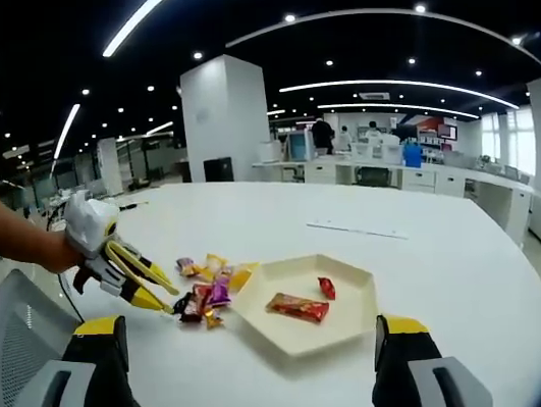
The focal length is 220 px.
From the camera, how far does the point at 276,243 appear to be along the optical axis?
0.523 metres

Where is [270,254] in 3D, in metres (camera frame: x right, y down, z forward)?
(0.001, 0.112, 0.466)

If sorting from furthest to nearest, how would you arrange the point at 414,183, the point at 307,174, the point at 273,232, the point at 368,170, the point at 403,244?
1. the point at 368,170
2. the point at 307,174
3. the point at 414,183
4. the point at 273,232
5. the point at 403,244

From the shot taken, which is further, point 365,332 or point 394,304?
point 394,304

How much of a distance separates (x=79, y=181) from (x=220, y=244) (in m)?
6.383

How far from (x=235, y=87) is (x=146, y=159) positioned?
366.2cm

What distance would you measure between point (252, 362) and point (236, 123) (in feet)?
10.272

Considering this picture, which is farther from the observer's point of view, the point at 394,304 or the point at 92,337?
the point at 394,304

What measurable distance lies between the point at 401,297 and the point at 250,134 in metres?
3.241

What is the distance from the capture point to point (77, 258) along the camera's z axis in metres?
0.201

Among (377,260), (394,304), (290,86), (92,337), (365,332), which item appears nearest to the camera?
(92,337)

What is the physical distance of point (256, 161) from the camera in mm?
3311

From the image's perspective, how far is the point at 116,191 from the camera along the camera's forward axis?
188.77 inches

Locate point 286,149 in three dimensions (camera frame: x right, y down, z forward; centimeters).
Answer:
(22.3, -72.4, 282.0)

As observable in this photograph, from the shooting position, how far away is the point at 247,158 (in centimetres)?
320.9

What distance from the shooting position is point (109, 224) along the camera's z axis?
0.739 ft

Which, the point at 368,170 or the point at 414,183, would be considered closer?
the point at 414,183

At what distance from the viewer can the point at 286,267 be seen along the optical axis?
1.218ft

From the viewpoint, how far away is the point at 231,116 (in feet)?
9.447

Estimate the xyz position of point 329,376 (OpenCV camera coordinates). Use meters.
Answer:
(0.070, 0.185, 0.171)

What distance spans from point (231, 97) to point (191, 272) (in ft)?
9.877

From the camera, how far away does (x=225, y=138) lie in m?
2.954

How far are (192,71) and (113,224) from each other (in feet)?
12.034
